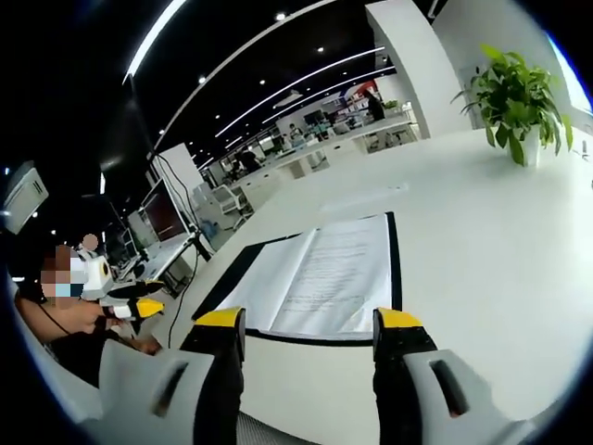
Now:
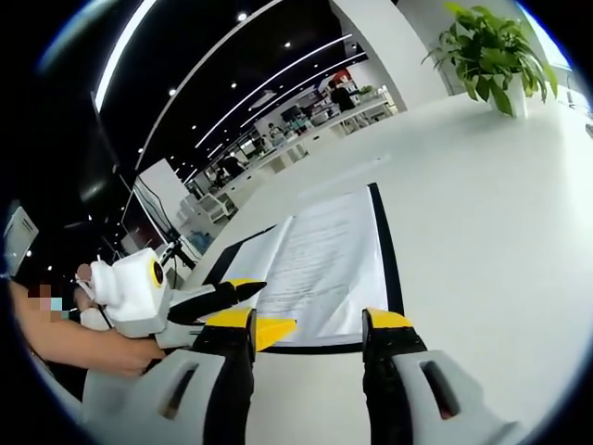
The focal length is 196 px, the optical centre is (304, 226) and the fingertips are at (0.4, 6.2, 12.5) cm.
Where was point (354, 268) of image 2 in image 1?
[369, 284]
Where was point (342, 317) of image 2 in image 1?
[358, 320]
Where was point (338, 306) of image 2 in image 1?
[355, 312]
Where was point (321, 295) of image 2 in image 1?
[341, 301]
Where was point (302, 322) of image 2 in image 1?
[325, 320]
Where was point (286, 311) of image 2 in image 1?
[312, 311]
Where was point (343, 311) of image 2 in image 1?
[359, 315]
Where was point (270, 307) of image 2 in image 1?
[297, 306]
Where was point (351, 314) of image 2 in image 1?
[365, 318]
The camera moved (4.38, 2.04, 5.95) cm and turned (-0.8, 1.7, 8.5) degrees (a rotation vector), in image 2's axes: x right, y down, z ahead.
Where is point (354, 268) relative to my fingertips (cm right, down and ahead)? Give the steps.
Same point in image 1: (369, 284)
Lens distortion: too large to triangulate
Estimated depth ≈ 21.7 cm
Right of the camera ≈ 5.7 cm
Down from the camera ≈ 4.8 cm
From the fingertips = (right, down, depth) − fingertips = (5.7, 4.8, 21.7) − (0.4, 6.2, 12.5) = (5.3, -1.4, 9.2) cm
Would closing now pinch that exact spot? no
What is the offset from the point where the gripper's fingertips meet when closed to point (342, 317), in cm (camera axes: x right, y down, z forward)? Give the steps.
Same point in image 1: (358, 320)
Lens distortion: too large to triangulate
Estimated depth ≈ 17.2 cm
Right of the camera ≈ 3.6 cm
Down from the camera ≈ 8.8 cm
From the fingertips = (right, down, depth) − fingertips = (3.6, 8.8, 17.2) − (0.4, 6.2, 12.5) = (3.2, 2.6, 4.7) cm
Would closing now pinch that exact spot? no
